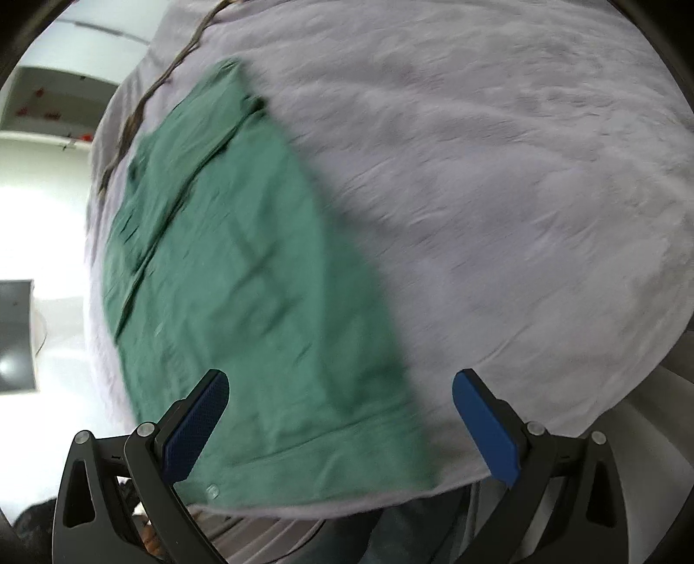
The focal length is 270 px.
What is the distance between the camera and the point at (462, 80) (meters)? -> 0.129 m.
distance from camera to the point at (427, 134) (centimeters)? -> 14.2 cm.
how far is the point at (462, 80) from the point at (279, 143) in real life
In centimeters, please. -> 15.6 cm.
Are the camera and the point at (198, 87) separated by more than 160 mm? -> Yep.
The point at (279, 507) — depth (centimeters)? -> 18.9 cm.
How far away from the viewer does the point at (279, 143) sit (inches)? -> 7.7 in.
